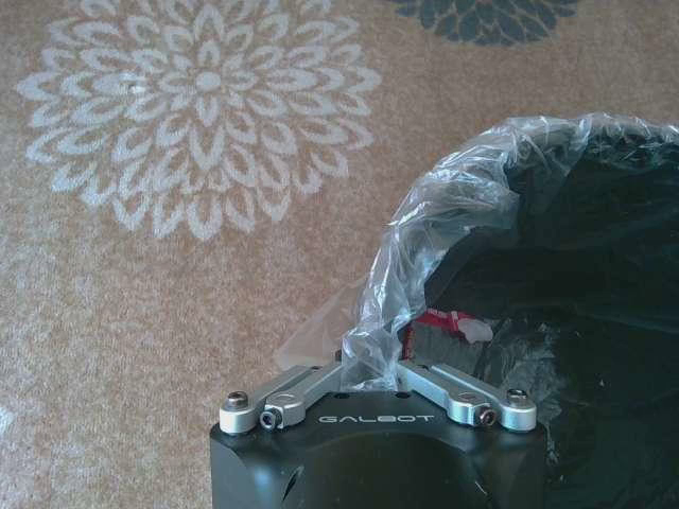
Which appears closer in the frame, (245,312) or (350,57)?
(245,312)

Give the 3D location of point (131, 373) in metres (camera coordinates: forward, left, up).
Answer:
(0.429, 0.217, -0.117)

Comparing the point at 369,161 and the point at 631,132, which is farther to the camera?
the point at 369,161

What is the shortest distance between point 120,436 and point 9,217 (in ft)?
0.91

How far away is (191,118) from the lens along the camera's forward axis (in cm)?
52.8

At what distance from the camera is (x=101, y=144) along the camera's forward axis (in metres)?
0.51

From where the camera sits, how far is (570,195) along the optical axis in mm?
208

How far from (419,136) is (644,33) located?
1.400 feet

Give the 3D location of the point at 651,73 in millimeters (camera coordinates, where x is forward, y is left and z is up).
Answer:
(624, -467, 282)

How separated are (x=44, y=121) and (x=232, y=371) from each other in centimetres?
38.8

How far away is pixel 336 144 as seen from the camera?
0.54 metres

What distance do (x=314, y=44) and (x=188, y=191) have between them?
278 mm

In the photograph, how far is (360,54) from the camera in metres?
0.58

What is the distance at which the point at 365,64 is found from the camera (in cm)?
58.1

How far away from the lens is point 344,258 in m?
0.49

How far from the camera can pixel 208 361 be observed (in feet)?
1.44

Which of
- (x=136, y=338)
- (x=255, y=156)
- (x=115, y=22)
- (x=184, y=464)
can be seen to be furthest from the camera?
(x=115, y=22)

